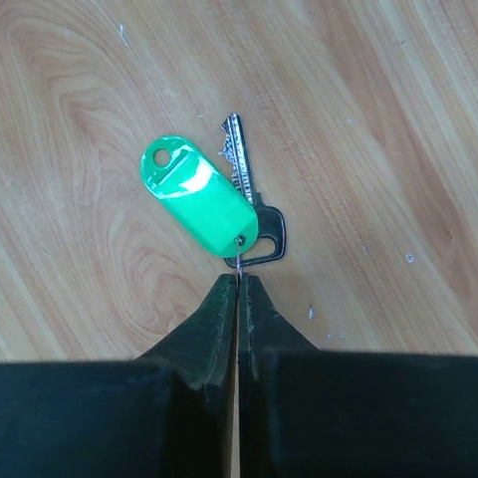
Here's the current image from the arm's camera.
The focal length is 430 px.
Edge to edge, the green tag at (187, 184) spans 2 centimetres.
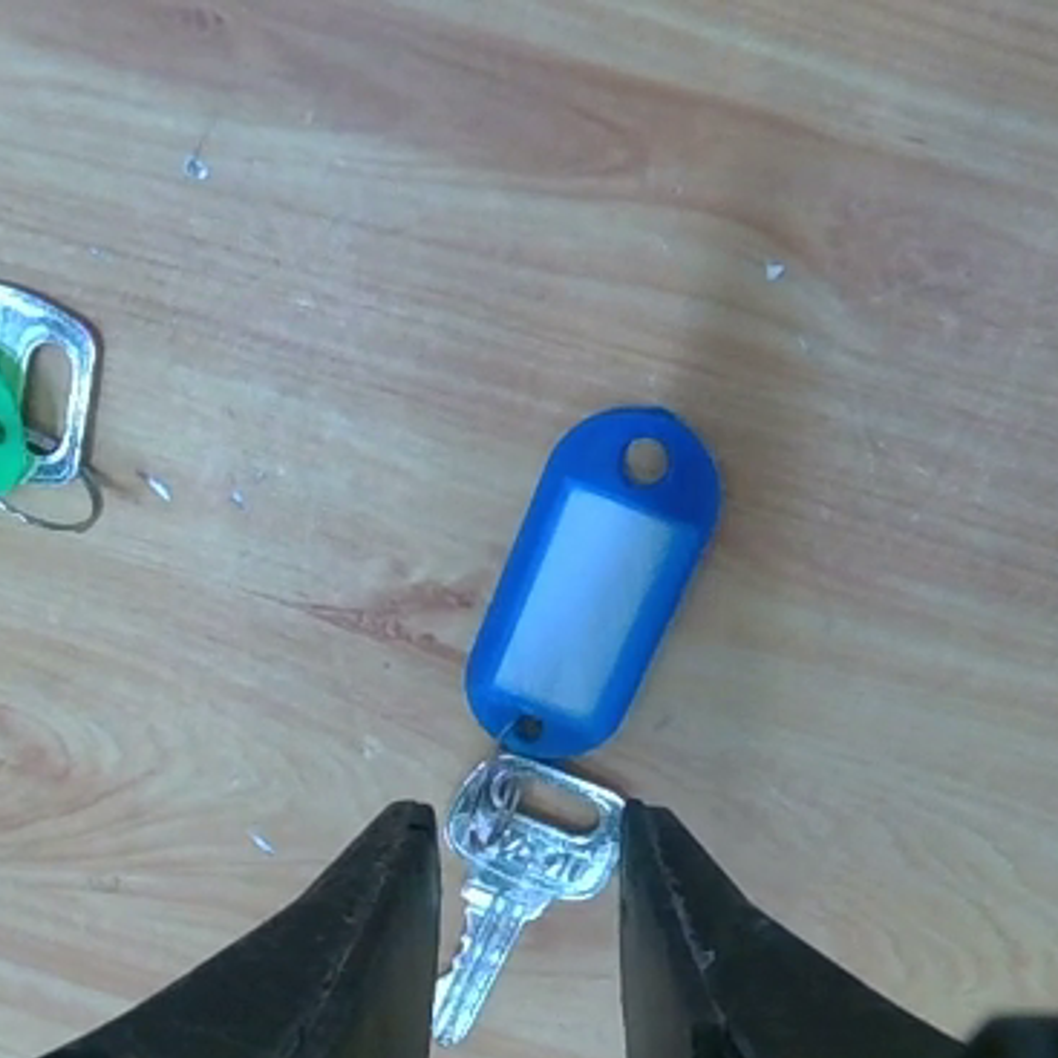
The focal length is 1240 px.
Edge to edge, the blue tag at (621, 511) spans 2 centimetres.
